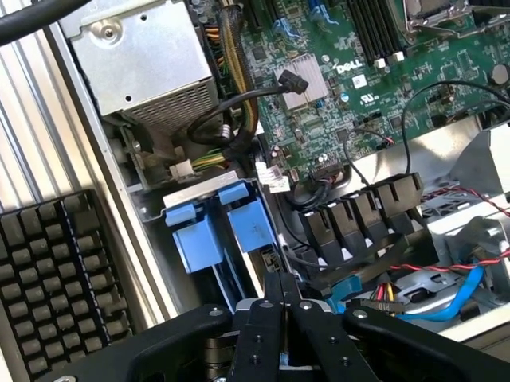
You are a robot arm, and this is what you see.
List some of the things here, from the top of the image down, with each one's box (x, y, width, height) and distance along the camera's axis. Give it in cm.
- green motherboard: [243, 0, 267, 181]; 32.2 cm
- black memory slot: [347, 0, 28, 64]; 31.6 cm
- silver heat sink: [60, 0, 158, 137]; 16.4 cm
- black memory slot: [358, 0, 26, 59]; 31.6 cm
- black memory slot: [377, 0, 25, 54]; 31.7 cm
- black memory slot: [243, 0, 20, 32]; 30.2 cm
- black cable connector: [278, 70, 31, 24]; 25.7 cm
- red wire: [390, 186, 120, 86]; 18.6 cm
- black keyboard: [0, 191, 133, 189]; 29.9 cm
- blue cable: [396, 267, 88, 55]; 20.1 cm
- black cable connector: [346, 298, 59, 16]; 15.1 cm

